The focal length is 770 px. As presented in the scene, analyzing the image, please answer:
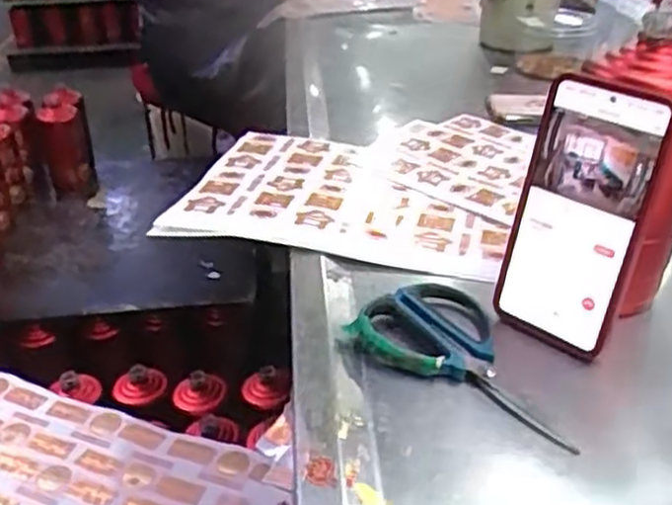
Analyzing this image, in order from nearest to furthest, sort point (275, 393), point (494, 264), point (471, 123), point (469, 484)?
point (469, 484) → point (494, 264) → point (471, 123) → point (275, 393)

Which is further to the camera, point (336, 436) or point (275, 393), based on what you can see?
point (275, 393)

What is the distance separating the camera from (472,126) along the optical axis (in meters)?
0.878

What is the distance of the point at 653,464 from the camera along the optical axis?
43.0 centimetres

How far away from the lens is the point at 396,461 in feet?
1.403

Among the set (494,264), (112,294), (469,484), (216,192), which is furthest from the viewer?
(112,294)

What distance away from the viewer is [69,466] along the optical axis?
961mm

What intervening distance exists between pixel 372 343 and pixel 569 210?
0.498 feet

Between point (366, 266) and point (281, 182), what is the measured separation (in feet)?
0.502

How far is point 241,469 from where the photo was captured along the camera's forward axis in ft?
3.101

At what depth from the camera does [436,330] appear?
512mm

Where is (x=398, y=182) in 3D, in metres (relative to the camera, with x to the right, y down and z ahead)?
(0.058, -0.066, 0.726)

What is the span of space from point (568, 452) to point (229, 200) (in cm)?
35.9

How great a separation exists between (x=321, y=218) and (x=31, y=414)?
614mm

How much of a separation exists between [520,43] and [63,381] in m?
0.830

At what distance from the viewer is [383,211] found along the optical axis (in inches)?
26.49

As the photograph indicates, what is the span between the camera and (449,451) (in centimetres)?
42.7

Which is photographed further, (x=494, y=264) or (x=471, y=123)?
(x=471, y=123)

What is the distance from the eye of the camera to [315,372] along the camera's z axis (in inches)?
19.65

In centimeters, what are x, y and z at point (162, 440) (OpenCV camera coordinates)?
(-22.2, 24.0, 99.0)

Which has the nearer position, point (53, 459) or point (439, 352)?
point (439, 352)

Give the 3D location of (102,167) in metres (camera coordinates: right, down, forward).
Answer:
(-0.511, -0.186, 1.690)

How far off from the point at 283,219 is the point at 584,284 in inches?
10.00
